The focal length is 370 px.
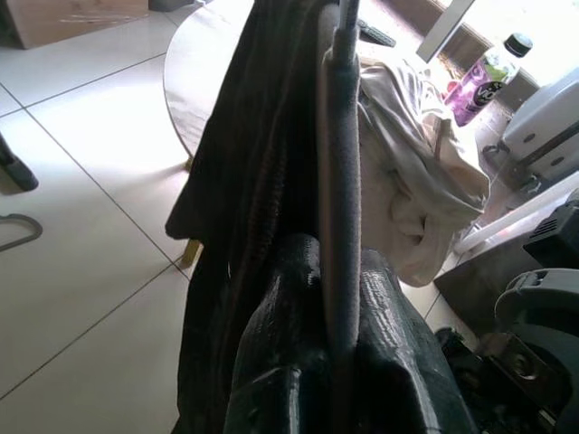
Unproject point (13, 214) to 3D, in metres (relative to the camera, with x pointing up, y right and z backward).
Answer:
(0.005, -0.602, -0.787)

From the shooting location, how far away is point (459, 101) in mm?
603

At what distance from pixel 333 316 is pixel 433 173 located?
1.434ft

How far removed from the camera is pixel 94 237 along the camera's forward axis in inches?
32.20

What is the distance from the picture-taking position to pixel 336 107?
0.202 ft

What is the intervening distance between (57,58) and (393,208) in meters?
0.999

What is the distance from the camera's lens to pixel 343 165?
6.0 cm

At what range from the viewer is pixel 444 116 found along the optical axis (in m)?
0.447

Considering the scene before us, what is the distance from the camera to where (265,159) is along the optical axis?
0.095 metres

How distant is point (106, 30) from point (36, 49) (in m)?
0.197

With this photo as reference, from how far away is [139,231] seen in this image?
0.850 metres

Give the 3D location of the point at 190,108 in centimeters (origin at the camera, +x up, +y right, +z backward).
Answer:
(14.8, -13.9, -50.2)

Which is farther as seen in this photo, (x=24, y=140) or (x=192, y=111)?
(x=24, y=140)

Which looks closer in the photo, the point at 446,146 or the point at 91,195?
the point at 446,146

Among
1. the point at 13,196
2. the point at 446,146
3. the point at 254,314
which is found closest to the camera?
the point at 254,314

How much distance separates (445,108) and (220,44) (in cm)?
35.6

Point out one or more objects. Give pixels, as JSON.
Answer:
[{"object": "grey padded hanger", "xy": [341, 200]}]

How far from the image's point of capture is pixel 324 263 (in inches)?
2.37
